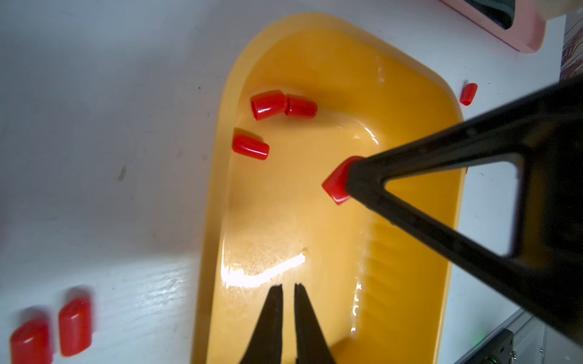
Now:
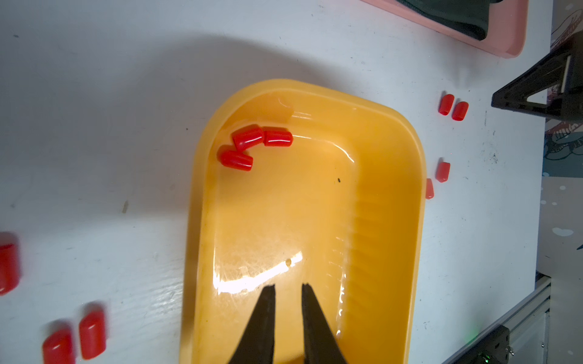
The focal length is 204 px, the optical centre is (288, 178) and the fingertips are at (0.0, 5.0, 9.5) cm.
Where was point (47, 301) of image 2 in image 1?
[18, 282]
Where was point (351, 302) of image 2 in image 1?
[368, 299]
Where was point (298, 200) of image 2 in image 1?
[319, 182]
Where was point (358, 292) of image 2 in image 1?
[377, 288]
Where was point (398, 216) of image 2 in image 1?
[431, 203]
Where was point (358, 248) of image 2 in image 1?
[379, 240]
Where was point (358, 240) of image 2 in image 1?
[380, 232]
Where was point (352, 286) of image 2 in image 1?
[371, 281]
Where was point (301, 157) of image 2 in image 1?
[323, 135]
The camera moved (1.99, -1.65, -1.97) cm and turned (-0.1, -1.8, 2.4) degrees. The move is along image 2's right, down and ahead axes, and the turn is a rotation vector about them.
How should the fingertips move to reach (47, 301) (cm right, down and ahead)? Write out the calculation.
Same point in image 1: (18, 282)
Lens distortion: small, but non-square pixels can throw off triangulation
Estimated depth ≈ 12.1 cm
Right of the camera ≈ -14.4 cm
Down from the camera ≈ 6.8 cm
Offset = (right, down, depth) - fingertips = (-14.4, 6.8, 12.1) - (0.0, 5.0, 9.5) = (-14.4, 1.8, 2.6) cm
Between the fingers? no
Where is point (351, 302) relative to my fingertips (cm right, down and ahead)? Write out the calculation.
Same point in image 1: (368, 299)
Lens distortion: small
Without the rotation = (368, 299) rotated by (0.1, 1.8, -2.4) degrees = (380, 296)
Parallax in x = 380 - 351 = 29 px
Pixels from centre = 380 - 288 = 92 px
Depth = (focal length * move right - pixels from centre * move ahead) / parallax = (204 * 1.99 - 92 * (-1.97)) / 29 = (405.96 - (-181.24)) / 29 = 587.2 / 29 = 20.2 cm
Right of the camera ≈ 6.2 cm
Down from the camera ≈ 11.5 cm
Offset = (right, down, depth) - fingertips = (6.2, 11.5, 20.2) - (0.0, 5.0, 9.5) = (6.2, 6.5, 10.7) cm
Between the fingers? no
